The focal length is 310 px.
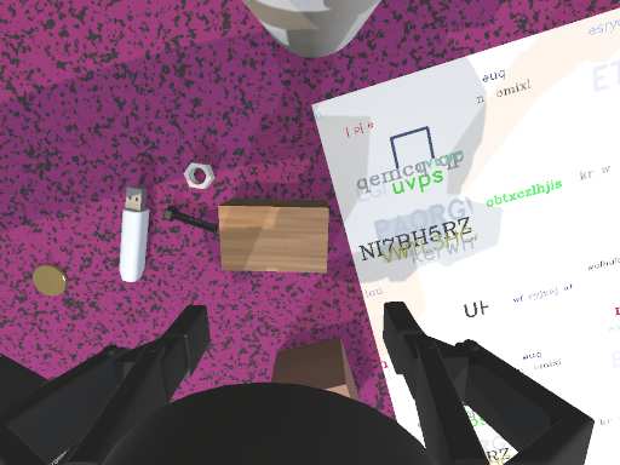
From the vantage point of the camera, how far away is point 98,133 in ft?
0.551

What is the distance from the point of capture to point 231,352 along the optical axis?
19.9cm

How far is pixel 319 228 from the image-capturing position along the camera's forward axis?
151mm

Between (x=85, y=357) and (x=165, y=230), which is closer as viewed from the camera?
(x=165, y=230)

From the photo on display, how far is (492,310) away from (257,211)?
15.1 cm

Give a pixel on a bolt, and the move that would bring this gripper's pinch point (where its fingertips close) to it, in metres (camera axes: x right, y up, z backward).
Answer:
[188, 219], offset (-0.060, 0.049, -0.025)

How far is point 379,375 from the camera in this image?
201 mm

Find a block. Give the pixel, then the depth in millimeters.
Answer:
[274, 235], 153 millimeters

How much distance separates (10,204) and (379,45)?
0.723 feet

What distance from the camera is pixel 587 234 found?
0.174 m

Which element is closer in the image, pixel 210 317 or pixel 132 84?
pixel 132 84

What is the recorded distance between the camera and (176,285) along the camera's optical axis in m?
0.189

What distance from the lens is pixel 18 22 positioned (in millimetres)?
156

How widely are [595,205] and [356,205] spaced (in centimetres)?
12.9

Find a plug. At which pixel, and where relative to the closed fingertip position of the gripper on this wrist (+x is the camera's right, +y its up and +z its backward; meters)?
[133,234], offset (-0.088, 0.041, -0.021)

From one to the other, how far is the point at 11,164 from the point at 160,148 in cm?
8.5

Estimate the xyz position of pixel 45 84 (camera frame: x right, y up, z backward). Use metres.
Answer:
(-0.137, 0.077, -0.162)

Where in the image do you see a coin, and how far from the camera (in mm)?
(50, 280), 188 mm

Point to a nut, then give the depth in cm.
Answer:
(194, 181), 17.0 cm

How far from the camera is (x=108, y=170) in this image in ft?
0.566

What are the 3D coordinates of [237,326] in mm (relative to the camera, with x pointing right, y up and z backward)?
(-45, -58, -195)
